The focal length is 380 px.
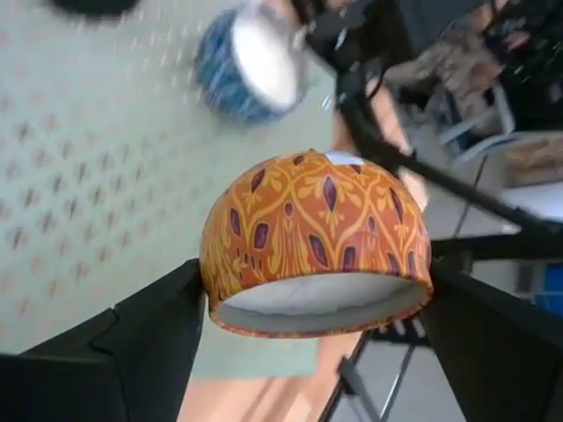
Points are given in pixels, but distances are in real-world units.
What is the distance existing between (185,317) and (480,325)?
6.3cm

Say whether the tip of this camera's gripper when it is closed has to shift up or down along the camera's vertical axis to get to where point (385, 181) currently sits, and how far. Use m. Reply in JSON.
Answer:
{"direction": "up", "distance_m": 0.028}

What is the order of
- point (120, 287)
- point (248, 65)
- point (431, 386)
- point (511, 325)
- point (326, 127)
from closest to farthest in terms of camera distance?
point (511, 325), point (120, 287), point (248, 65), point (326, 127), point (431, 386)

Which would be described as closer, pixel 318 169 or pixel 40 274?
pixel 318 169

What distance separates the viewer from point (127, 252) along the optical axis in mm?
180

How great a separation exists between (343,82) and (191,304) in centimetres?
55.8

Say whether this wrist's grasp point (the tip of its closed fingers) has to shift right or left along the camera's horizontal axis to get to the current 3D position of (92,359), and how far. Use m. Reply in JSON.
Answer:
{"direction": "left", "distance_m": 0.037}

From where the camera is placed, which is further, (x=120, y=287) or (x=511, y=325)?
(x=120, y=287)

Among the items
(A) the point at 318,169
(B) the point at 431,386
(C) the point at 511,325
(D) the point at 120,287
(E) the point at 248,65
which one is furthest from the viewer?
(B) the point at 431,386

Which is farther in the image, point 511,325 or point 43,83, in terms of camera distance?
point 43,83

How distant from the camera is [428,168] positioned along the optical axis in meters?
0.624

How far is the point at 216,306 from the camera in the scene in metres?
0.093

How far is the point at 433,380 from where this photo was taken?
9.770 ft

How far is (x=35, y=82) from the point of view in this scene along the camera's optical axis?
0.518 ft

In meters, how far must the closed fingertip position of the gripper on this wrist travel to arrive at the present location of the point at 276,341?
0.145

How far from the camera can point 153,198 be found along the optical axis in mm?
196

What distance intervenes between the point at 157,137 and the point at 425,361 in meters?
3.213

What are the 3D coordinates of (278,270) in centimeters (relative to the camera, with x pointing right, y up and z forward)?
(-0.1, -1.3, 8.2)

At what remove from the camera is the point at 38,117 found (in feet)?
0.516

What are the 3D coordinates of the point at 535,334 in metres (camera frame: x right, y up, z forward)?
(0.043, -0.021, 0.064)

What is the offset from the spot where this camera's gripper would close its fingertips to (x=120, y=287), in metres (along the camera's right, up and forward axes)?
(-0.084, -0.015, 0.065)

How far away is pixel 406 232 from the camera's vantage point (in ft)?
0.289

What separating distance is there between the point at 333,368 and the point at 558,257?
0.364 meters

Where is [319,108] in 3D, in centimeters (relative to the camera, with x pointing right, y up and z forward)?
(3.1, 8.4, 31.4)

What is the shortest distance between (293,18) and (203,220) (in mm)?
450

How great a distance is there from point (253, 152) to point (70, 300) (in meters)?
0.141

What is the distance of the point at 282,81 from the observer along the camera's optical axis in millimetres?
219
